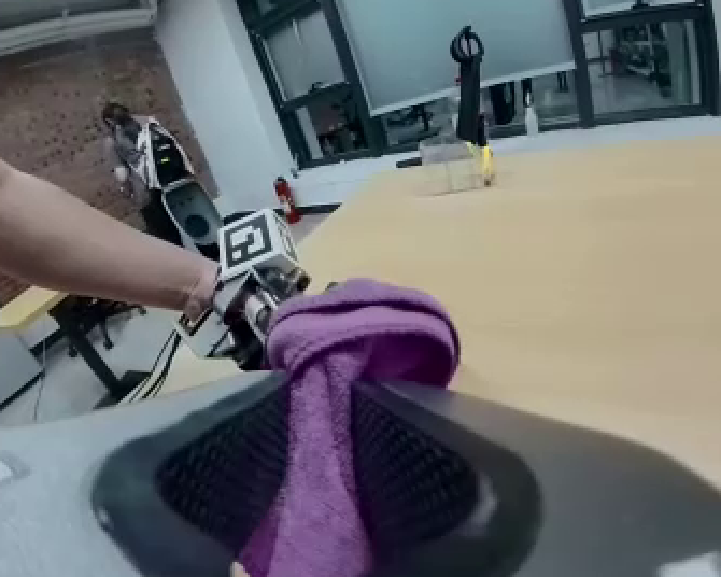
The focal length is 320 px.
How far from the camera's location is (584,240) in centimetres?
41.6

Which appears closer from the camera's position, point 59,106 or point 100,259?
point 100,259

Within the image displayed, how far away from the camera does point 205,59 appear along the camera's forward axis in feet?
7.636

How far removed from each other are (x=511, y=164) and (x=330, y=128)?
7.921ft

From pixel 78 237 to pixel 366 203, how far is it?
0.627 meters

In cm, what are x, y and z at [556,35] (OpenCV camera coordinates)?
(132.6, -153.7, 156.3)

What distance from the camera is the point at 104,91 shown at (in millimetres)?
2105

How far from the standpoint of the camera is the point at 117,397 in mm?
1363

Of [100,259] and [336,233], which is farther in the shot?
[336,233]

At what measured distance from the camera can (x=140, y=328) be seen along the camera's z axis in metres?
2.036

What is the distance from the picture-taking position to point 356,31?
202.8 cm

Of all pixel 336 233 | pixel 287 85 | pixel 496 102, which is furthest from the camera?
pixel 287 85

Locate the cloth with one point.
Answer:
(326,472)

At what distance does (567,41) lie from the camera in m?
1.562

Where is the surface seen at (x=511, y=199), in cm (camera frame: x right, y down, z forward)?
(28.4, -15.7, 57.3)

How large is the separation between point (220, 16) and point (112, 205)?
1.995 m

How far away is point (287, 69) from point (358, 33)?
78.7cm

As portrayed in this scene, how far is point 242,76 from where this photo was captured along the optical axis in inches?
91.28
